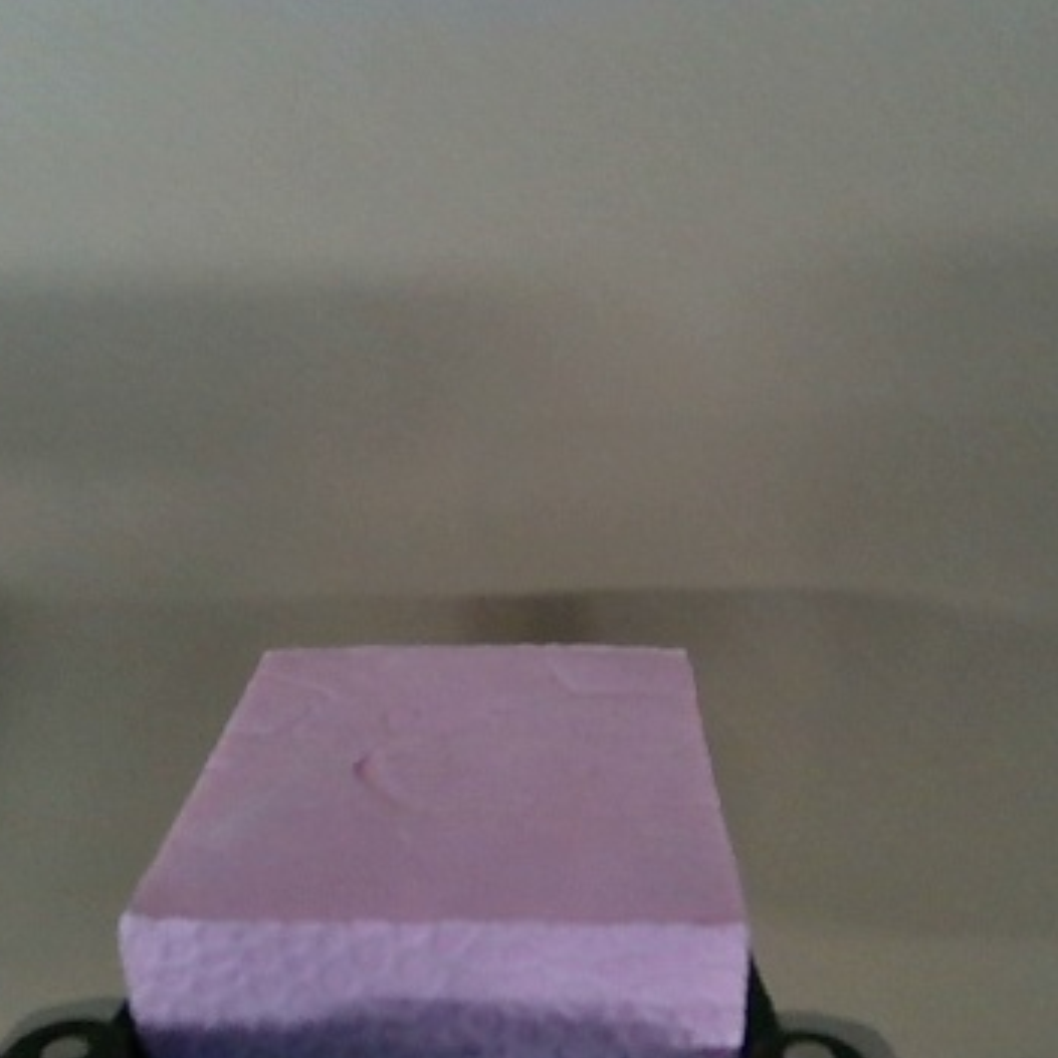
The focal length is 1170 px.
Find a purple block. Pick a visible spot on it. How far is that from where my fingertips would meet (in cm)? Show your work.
Where the fingertips would meet: at (469, 982), depth ≈ 16.4 cm
Purple block: at (435, 926), depth ≈ 11.8 cm
Ahead = object depth - fingertip depth = 11.8 - 16.4 = -4.6 cm
Right of the fingertips ≈ -0.1 cm
Down from the fingertips ≈ -2.3 cm
Total distance = sqrt(ahead^2 + right^2 + down^2) = sqrt((-4.6)^2 + (-0.1)^2 + (-2.3)^2) = 5.1 cm
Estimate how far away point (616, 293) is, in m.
0.192
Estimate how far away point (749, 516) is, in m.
0.204
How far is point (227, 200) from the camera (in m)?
0.190
